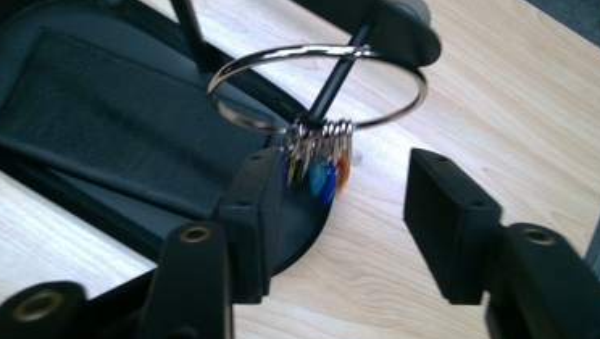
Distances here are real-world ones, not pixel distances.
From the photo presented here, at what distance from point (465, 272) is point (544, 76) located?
1.124 feet

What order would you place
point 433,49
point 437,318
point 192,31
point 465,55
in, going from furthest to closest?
point 465,55 → point 437,318 → point 192,31 → point 433,49

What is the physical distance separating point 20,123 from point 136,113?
8.0 centimetres

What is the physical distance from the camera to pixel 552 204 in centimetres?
31.5

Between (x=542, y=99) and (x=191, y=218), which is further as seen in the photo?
(x=542, y=99)

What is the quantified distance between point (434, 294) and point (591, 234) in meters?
0.167

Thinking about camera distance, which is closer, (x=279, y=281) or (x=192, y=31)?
(x=192, y=31)

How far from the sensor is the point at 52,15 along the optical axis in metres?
0.287

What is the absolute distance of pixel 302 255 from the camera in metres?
0.283

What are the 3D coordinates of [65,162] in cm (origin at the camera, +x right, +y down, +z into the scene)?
(-17.0, -0.5, 26.1)

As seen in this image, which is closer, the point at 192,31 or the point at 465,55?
the point at 192,31

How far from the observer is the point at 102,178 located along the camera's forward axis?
262 mm

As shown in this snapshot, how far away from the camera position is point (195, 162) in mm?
267

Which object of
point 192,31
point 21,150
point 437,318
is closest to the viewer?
point 192,31

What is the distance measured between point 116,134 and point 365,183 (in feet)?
0.649

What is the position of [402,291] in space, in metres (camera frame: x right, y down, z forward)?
(0.086, 0.102, 0.291)

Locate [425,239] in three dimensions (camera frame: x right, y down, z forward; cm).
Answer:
(3.4, 1.9, 9.3)

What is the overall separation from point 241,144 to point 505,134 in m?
0.242

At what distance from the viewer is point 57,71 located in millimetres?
266

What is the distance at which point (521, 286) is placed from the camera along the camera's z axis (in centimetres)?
6.0

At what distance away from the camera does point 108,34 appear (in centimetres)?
29.1

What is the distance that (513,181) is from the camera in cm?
31.3

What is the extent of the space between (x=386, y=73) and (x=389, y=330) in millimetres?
221
